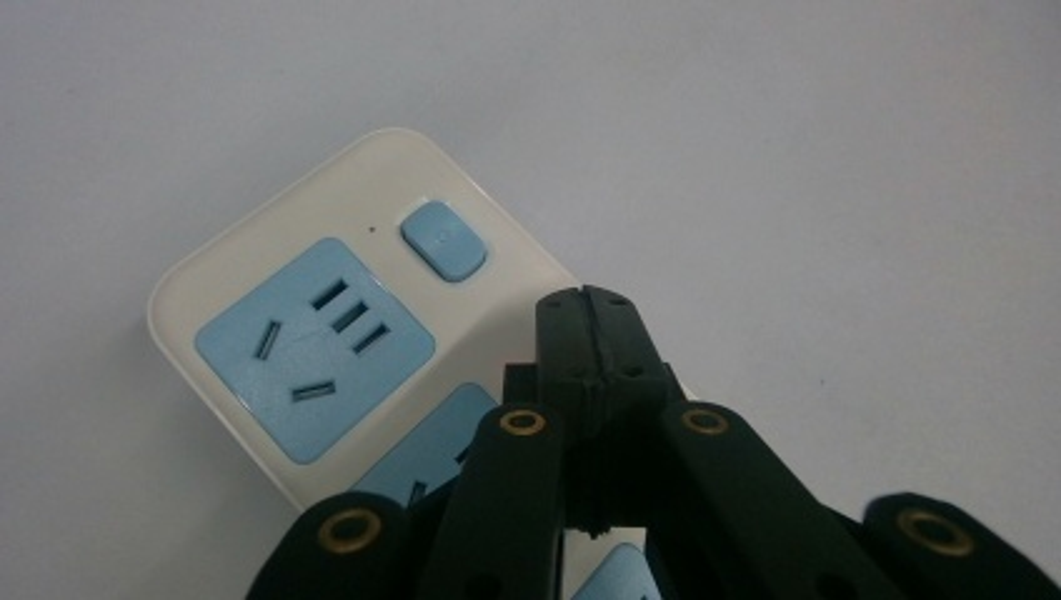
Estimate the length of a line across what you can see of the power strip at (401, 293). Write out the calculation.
True span: about 6.9 cm
Endpoints: (238, 438), (499, 208)
Span in the image = sqrt((499 - 238)^2 + (438 - 208)^2) = 348 px
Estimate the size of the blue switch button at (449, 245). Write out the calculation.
True span: about 1.8 cm
Endpoints: (416, 212), (474, 270)
Span in the image = sqrt((474 - 416)^2 + (270 - 212)^2) = 82 px
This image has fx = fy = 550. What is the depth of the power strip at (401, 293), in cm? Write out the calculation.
Depth = focal length * true span / span in the image = 550 * 6.9 / 348 = 10.9 cm
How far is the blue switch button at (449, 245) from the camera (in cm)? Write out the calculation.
Depth = focal length * true span / span in the image = 550 * 1.8 / 82 = 12.1 cm
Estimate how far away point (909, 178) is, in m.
0.176
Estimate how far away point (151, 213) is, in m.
0.139
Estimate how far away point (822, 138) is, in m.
0.176
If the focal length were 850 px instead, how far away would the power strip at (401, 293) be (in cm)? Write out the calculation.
Depth = focal length * true span / span in the image = 850 * 6.9 / 348 = 16.9 cm
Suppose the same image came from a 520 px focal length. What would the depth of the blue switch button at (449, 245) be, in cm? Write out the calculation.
Depth = focal length * true span / span in the image = 520 * 1.8 / 82 = 11.4 cm
